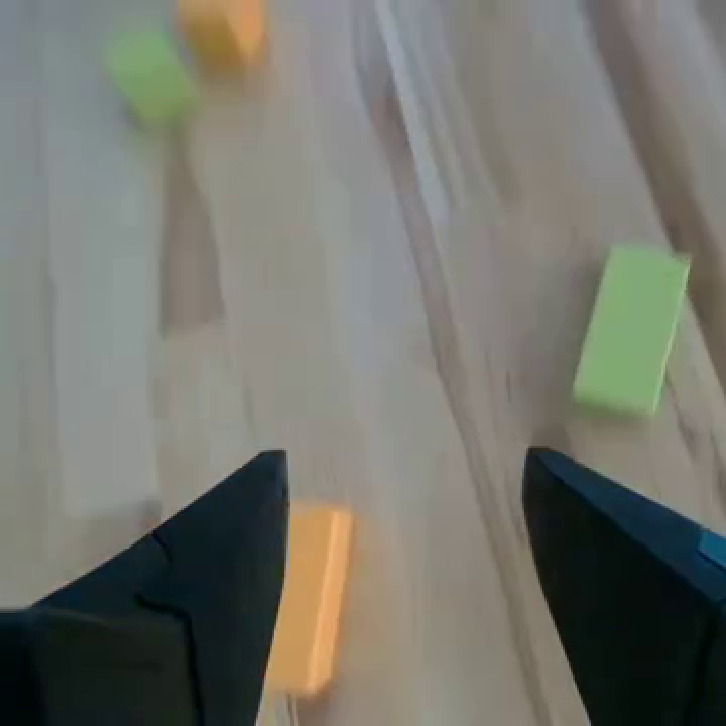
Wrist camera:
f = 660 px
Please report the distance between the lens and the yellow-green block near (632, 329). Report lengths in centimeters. Approximately 23.9 cm.
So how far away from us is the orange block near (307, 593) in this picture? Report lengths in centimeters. Around 21.8 cm.
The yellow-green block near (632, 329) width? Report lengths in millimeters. About 30 mm, judging by the image.
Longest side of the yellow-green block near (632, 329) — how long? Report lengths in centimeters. Somewhere around 6.7 cm.
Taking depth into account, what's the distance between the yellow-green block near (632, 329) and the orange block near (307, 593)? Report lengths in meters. About 0.149 m apart.
